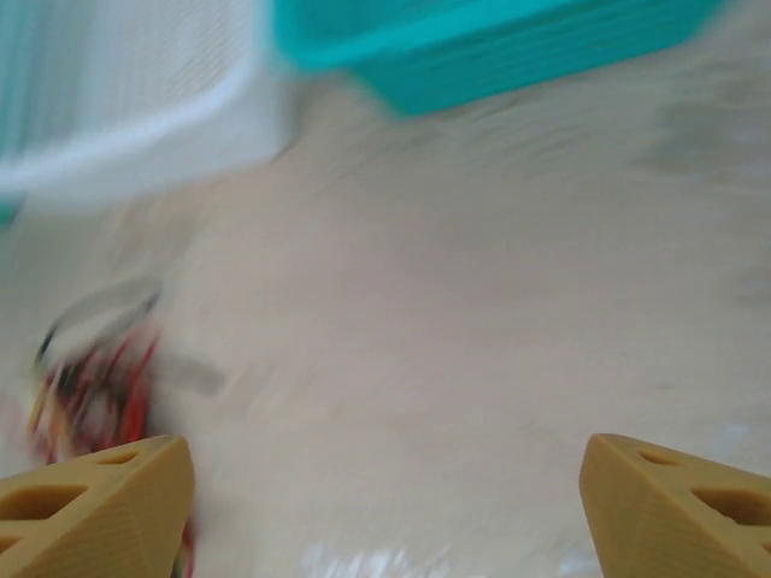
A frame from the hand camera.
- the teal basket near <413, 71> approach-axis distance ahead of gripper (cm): 20.6
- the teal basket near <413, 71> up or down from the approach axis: up
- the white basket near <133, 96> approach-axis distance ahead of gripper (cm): 36.4
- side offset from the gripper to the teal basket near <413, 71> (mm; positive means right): 13
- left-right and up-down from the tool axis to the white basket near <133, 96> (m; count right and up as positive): (-0.220, 0.036)
